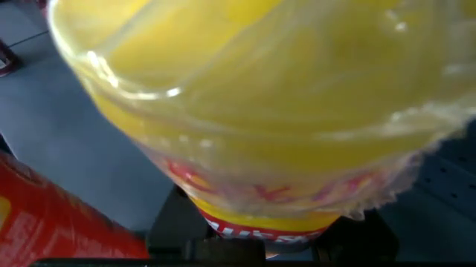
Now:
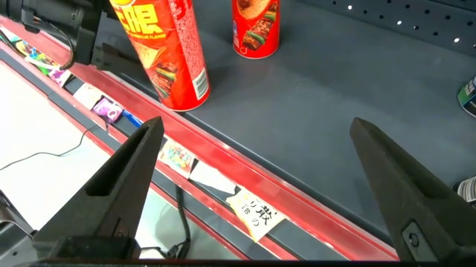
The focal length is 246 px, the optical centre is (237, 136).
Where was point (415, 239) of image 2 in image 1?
on the gripper
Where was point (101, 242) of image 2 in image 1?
on the gripper
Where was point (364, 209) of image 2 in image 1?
out of view
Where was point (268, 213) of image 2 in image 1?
out of view
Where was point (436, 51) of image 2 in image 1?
out of view
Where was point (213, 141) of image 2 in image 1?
out of view
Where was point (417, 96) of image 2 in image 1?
out of view
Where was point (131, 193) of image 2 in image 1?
on the gripper
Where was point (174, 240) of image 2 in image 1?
out of view
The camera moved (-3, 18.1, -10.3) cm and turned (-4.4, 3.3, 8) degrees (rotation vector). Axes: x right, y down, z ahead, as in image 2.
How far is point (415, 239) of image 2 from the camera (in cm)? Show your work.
Same point in image 1: it moves with the camera, so can't triangulate
Estimated depth ≈ 7.8 cm
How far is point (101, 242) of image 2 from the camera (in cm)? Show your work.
Same point in image 1: it moves with the camera, so can't triangulate
Estimated depth ≈ 6.4 cm
